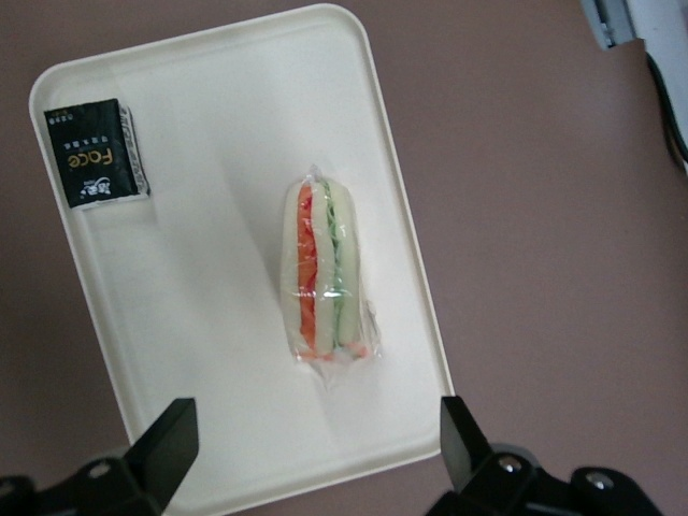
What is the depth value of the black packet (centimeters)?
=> Somewhere near 29.8cm.
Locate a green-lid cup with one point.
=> I don't see any green-lid cup in this image.
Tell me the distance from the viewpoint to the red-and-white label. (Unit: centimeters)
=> I can't tell, because I don't see any red-and-white label.
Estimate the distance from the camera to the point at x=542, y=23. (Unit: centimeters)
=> That's 34.1cm.
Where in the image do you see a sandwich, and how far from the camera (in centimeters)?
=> x=321, y=275, 26.6cm
